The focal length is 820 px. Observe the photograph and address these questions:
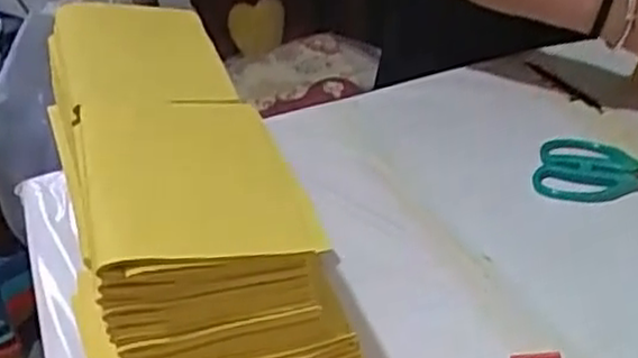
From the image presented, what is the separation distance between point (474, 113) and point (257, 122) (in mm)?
295

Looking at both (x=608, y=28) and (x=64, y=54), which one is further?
(x=608, y=28)

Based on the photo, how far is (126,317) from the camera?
43.8 cm

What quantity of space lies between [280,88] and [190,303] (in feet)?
3.15

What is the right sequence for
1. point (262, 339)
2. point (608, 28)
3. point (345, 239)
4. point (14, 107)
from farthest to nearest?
point (14, 107)
point (608, 28)
point (345, 239)
point (262, 339)

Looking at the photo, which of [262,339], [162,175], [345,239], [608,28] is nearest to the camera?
[262,339]

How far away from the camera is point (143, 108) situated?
0.60 metres

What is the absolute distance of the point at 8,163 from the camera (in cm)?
146.3

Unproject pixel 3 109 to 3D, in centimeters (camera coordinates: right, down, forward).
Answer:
(-55.0, -12.1, 142.1)

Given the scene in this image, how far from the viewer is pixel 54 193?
2.541 ft

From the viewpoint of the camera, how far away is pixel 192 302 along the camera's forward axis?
44.5cm

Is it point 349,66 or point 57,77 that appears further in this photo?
point 349,66

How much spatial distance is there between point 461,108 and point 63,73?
0.36 metres

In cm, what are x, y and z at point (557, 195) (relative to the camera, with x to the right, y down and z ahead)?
(20.3, 1.5, 70.0)

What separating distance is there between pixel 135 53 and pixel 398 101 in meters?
0.29

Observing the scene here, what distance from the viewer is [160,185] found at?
22.47 inches

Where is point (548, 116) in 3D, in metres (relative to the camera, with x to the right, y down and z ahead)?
(0.221, -0.060, 0.794)

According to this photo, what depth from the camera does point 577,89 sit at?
82.9 cm

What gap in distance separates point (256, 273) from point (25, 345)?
1560 millimetres

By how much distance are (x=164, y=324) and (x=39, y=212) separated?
372 mm

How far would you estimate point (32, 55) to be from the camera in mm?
1345

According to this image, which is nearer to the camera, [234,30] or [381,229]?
[381,229]

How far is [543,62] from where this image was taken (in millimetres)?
882
